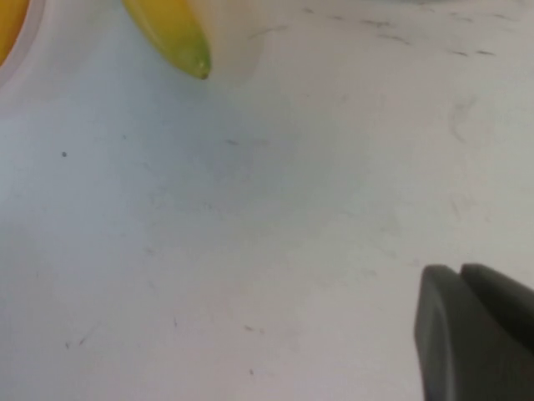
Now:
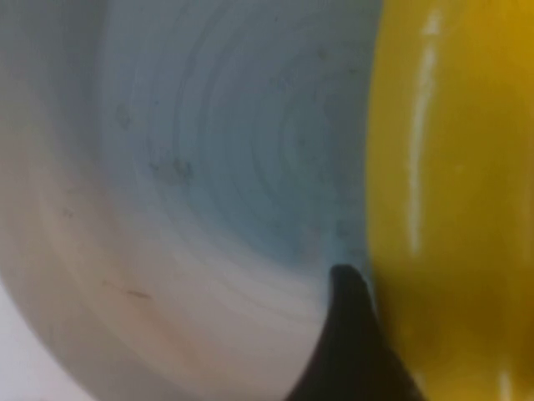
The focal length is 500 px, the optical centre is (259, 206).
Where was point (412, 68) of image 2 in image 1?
out of view
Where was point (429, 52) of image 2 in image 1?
out of view
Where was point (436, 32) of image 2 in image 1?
out of view
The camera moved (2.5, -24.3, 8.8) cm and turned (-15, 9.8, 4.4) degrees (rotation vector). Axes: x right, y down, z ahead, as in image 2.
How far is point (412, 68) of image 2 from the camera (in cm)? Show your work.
Same point in image 1: out of view, so can't triangulate
Depth by eye ≈ 10.7 cm
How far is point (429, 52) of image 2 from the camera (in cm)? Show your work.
Same point in image 1: out of view, so can't triangulate
Depth by eye ≈ 10.5 cm
